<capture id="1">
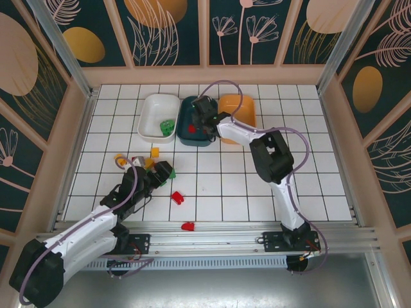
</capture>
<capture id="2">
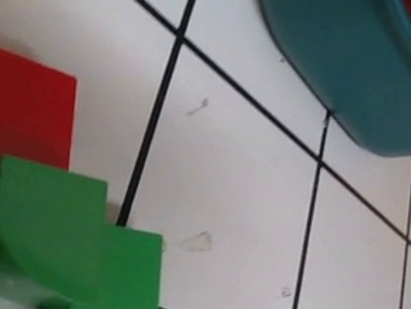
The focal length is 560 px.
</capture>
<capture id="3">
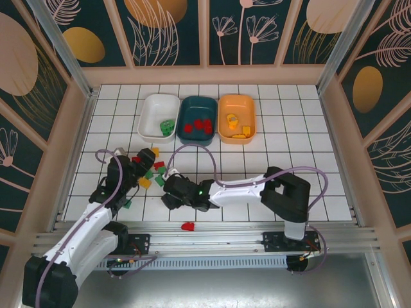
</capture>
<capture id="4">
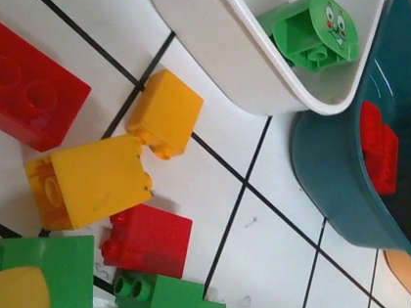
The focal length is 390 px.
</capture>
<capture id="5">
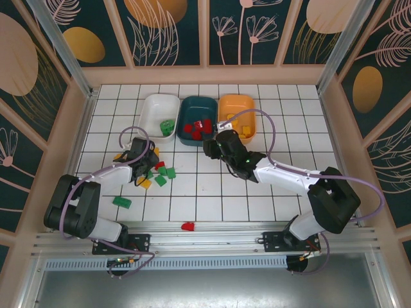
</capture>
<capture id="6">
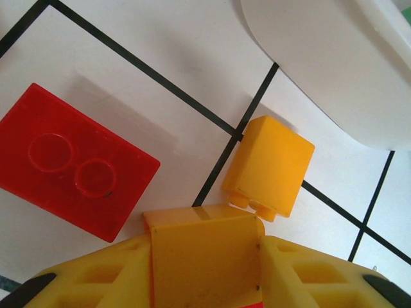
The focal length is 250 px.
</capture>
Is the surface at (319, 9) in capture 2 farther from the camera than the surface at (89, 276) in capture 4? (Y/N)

Y.

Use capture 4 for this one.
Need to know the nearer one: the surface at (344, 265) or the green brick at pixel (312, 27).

green brick at pixel (312, 27)

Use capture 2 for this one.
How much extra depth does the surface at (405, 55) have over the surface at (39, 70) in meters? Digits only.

0.071

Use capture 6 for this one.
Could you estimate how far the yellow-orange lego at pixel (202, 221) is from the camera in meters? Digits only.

0.087

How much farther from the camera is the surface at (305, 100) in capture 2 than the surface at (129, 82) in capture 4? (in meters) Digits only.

0.058

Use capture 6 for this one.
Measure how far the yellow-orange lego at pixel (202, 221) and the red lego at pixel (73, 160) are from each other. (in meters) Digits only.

0.047

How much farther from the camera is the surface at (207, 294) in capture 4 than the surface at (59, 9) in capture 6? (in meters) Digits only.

0.129

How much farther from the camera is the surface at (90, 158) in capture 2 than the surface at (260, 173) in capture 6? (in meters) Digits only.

0.066

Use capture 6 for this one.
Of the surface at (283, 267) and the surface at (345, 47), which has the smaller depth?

surface at (283, 267)

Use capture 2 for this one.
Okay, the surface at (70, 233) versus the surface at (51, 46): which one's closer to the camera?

surface at (70, 233)

